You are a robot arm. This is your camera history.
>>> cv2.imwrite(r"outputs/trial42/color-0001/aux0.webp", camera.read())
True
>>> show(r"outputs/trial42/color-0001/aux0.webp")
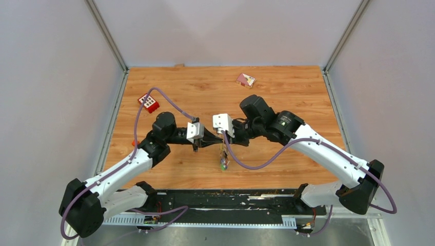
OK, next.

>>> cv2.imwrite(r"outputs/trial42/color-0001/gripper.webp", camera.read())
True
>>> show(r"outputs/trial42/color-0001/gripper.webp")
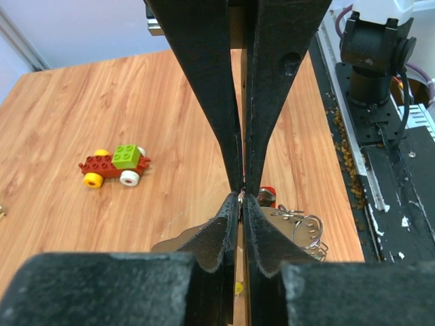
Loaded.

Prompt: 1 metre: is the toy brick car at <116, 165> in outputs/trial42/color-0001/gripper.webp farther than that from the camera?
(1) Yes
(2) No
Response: (2) No

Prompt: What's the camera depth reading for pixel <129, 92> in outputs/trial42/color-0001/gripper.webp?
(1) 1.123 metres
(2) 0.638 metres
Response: (2) 0.638 metres

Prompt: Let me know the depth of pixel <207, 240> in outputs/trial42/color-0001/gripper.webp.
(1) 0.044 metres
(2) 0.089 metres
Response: (2) 0.089 metres

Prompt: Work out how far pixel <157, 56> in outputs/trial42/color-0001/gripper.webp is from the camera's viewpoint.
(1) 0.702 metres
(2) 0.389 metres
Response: (1) 0.702 metres

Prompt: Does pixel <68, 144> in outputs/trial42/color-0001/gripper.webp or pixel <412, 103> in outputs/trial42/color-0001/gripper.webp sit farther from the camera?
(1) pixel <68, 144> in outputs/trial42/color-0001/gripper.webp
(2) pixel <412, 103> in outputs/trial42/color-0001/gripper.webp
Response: (1) pixel <68, 144> in outputs/trial42/color-0001/gripper.webp

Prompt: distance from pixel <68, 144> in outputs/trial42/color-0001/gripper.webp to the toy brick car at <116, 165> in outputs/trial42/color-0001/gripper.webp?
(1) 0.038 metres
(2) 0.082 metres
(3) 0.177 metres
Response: (3) 0.177 metres

